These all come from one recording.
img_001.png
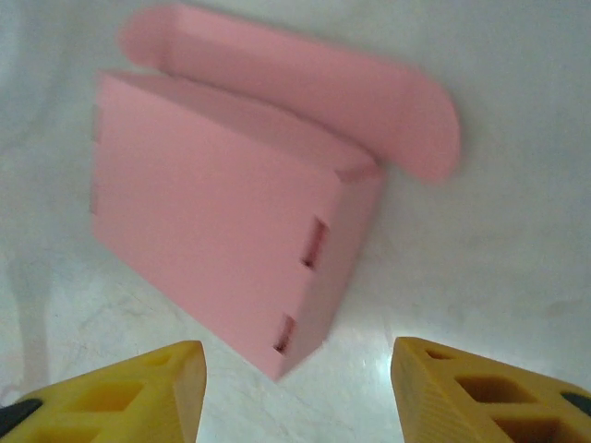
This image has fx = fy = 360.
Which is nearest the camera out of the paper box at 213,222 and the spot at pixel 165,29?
The paper box at 213,222.
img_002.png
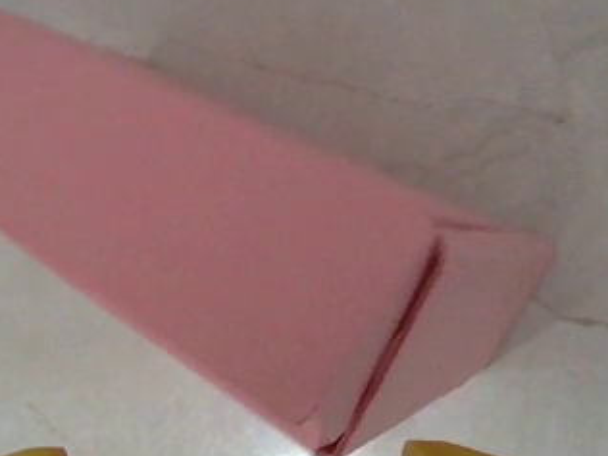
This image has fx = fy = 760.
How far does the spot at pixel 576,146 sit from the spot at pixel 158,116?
About 120 mm.
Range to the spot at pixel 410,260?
About 119 mm.
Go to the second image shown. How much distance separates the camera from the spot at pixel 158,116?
About 143 mm.
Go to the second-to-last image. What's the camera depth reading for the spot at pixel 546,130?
About 129 mm.
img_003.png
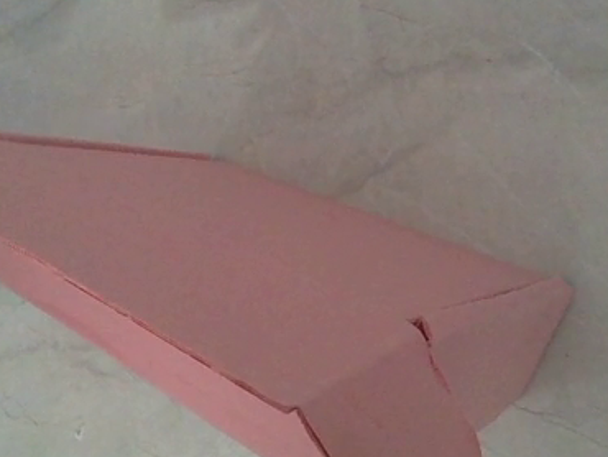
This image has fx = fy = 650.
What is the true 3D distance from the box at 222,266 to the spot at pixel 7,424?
About 296 mm.
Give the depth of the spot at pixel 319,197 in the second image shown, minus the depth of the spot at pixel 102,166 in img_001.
-77 mm.
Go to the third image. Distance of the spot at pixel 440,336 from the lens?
About 123 mm.
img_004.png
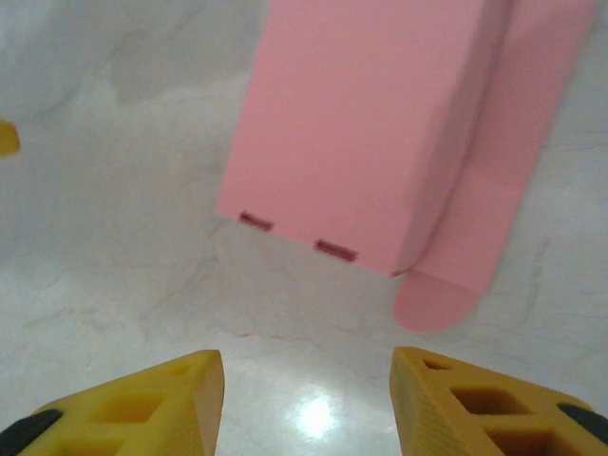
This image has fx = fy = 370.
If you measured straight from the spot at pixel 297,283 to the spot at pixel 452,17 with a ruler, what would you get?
About 157 mm.
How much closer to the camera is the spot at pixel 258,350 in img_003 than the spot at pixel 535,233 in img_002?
113 mm.
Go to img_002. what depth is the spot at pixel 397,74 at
About 231 mm.
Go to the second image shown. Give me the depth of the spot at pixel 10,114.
About 151 mm.
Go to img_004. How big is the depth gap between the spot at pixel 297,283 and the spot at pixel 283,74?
About 46 mm.
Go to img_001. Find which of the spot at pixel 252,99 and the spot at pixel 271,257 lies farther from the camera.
The spot at pixel 252,99.
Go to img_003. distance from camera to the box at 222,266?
About 131 mm.
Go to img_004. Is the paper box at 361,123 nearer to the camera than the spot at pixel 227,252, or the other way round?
The paper box at 361,123.
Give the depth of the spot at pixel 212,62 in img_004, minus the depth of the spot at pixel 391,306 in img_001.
80 mm.
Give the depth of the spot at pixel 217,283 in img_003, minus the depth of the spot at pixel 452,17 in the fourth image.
-30 mm.
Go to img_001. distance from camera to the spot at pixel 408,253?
About 164 mm.
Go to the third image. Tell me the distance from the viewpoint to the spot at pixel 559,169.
About 203 mm.
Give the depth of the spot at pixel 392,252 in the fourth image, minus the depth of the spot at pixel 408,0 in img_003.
-72 mm.
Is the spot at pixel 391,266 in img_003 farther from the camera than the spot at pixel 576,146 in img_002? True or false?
False.
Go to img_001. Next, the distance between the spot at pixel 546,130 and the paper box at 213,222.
About 136 mm.
